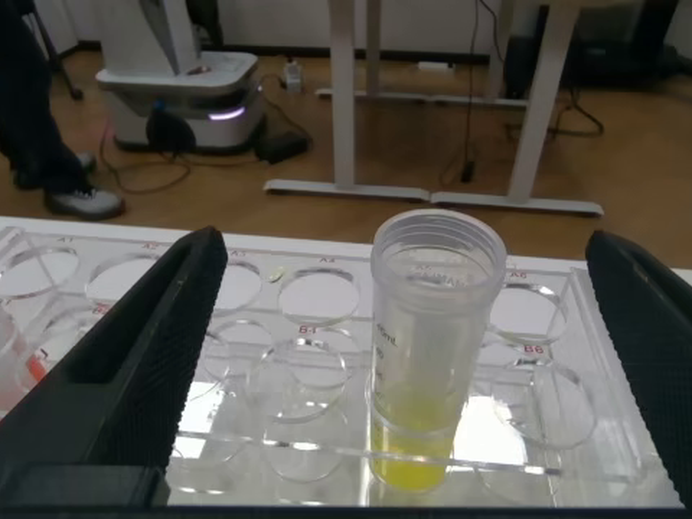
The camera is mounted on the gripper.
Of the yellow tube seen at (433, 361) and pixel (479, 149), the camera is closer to the yellow tube seen at (433, 361).
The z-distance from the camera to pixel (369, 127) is two thousand one hundred forty-five millimetres.
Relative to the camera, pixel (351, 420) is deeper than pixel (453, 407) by thirty-three millimetres.
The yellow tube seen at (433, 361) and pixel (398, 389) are eighteen millimetres apart.
